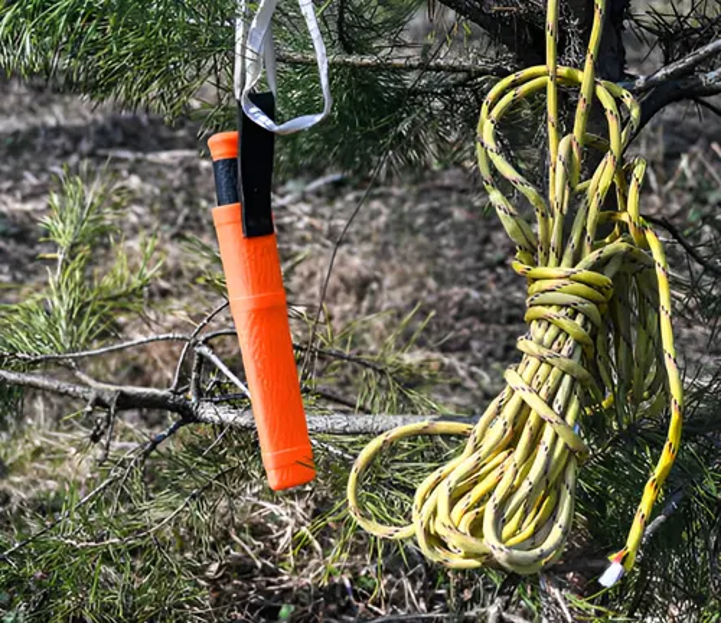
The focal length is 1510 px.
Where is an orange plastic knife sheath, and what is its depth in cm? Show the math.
Location: (263, 330)
Edge pixels: (219, 134), (294, 483)
Span in pixels = √((294 − 219)² + (483 − 134)²) = 357 px
Actual span ≈ 25.0 cm
Depth = focal length × actual span ÷ span in pixels = 1510 × 25.0 ÷ 357 = 105.7 cm
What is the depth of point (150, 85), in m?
1.270
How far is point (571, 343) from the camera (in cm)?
98.7
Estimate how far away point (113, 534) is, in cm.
133.5
